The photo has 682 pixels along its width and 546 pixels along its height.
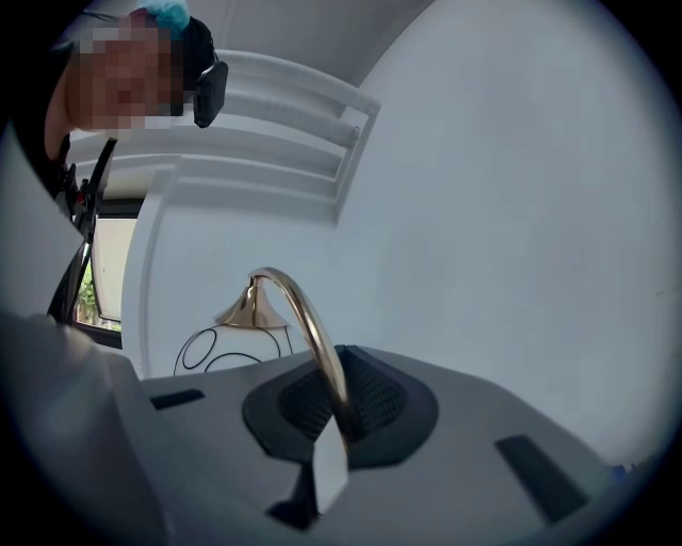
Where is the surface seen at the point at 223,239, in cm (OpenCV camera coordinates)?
(-52.3, -14.2, 60.1)

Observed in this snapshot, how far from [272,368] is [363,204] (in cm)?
65.9

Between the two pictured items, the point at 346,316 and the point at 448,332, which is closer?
the point at 448,332

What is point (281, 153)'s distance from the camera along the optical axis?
74.4 cm

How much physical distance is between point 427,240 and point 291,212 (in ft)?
2.144

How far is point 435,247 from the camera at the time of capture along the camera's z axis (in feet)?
1.179

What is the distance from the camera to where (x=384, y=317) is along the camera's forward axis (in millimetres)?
514

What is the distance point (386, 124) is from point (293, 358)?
2.544 feet

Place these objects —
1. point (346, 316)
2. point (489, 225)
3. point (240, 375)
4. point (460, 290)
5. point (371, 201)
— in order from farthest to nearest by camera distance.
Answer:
point (346, 316) → point (371, 201) → point (460, 290) → point (489, 225) → point (240, 375)

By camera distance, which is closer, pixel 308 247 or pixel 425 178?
pixel 425 178

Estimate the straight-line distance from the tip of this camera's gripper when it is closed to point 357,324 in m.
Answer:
0.574

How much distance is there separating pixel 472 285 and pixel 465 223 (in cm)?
13.3

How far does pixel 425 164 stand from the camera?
14.41 inches

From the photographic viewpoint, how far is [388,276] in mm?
506

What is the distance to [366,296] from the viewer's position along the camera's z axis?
0.605 m

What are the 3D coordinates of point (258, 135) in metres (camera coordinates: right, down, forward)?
(-0.437, -0.703, 0.626)

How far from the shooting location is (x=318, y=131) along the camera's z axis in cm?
63.1

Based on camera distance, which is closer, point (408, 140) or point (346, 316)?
point (408, 140)

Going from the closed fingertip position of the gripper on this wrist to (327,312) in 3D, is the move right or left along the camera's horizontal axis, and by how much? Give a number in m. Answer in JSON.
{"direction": "left", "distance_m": 0.068}

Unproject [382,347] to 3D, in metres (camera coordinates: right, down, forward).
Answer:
(0.133, 0.258, 0.512)

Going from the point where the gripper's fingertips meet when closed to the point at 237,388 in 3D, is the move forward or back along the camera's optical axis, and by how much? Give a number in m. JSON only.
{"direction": "back", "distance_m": 0.055}

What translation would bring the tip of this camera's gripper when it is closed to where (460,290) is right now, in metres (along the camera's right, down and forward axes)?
(0.261, -0.012, 0.194)

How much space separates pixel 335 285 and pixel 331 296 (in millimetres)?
62

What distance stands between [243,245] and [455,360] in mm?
839

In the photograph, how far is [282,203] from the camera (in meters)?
0.753

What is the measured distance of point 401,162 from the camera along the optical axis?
444mm

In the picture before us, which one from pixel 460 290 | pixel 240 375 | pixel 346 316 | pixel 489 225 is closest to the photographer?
pixel 240 375
